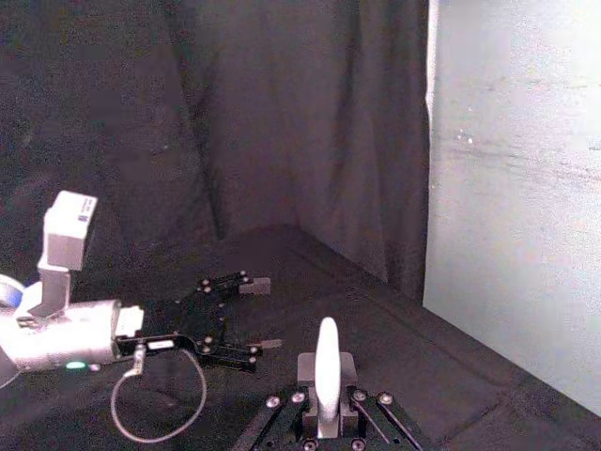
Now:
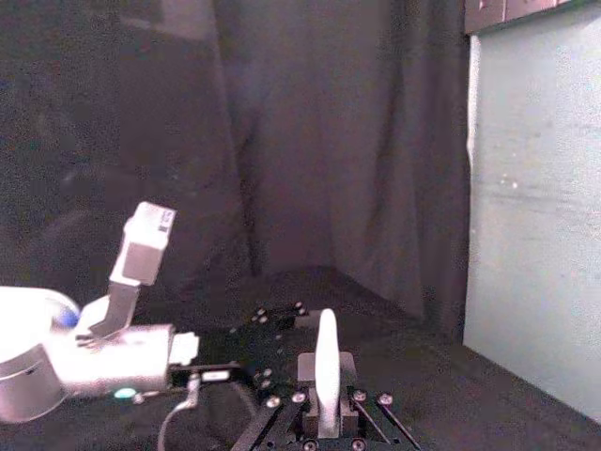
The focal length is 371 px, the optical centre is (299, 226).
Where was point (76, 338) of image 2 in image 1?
[17, 320]
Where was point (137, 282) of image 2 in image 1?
[65, 269]
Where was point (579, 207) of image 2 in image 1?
[527, 162]
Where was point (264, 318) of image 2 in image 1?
[208, 288]
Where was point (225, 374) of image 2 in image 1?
[170, 342]
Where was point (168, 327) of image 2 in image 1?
[113, 302]
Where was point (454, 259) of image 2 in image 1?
[414, 214]
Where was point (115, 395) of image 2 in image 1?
[68, 366]
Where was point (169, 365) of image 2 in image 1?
[115, 337]
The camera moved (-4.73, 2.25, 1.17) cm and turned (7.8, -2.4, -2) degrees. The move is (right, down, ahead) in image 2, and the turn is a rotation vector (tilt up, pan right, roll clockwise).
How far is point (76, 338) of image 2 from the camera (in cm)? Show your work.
In image 1: (17, 320)
Lens distortion: small
Corrected for the turn = (17, 320) rotated by (-7.8, 2.4, 2) degrees = (26, 362)
Shift in x = 26 - 76 = -50 px
Pixels from centre = 26 - 299 = -273 px
Depth = (focal length * move right - pixels from centre * move ahead) / shift = (371 * (-4.73) - (-273) * 1.17) / (-50) = (-1754.83 - (-319.41)) / (-50) = -1435.42 / (-50) = 28.7 cm
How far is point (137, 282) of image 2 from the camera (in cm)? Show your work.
In image 1: (65, 269)
Lens distortion: small
Corrected for the turn = (65, 269) rotated by (-7.8, 2.4, 2) degrees = (79, 312)
Shift in x = 79 - 137 = -58 px
Pixels from centre = 79 - 299 = -220 px
Depth = (focal length * move right - pixels from centre * move ahead) / shift = (371 * (-4.73) - (-220) * 1.17) / (-58) = (-1754.83 - (-257.4)) / (-58) = -1497.43 / (-58) = 25.8 cm
